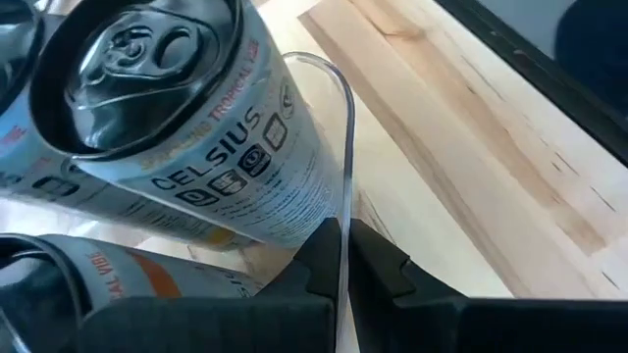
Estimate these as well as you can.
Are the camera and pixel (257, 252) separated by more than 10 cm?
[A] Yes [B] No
[A] Yes
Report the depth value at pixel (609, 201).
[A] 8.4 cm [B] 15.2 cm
[B] 15.2 cm
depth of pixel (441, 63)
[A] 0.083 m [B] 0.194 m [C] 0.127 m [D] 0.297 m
[B] 0.194 m
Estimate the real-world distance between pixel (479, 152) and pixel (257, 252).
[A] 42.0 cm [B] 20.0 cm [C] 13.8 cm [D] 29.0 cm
[C] 13.8 cm
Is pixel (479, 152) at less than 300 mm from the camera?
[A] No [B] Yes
[B] Yes
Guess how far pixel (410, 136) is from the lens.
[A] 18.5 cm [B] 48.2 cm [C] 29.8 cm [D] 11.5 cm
[A] 18.5 cm
